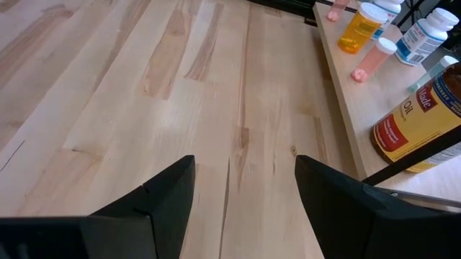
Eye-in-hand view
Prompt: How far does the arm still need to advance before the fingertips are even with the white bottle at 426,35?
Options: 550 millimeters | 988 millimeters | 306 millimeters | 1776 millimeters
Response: 306 millimeters

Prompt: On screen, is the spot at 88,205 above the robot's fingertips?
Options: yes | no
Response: no

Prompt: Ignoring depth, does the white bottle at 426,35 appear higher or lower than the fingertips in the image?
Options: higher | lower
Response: higher

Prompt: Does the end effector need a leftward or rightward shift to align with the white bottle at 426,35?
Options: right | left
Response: right

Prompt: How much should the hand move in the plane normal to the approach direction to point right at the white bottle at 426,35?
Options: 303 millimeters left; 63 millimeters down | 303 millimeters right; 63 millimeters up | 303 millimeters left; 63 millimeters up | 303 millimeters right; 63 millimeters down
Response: 303 millimeters right; 63 millimeters up

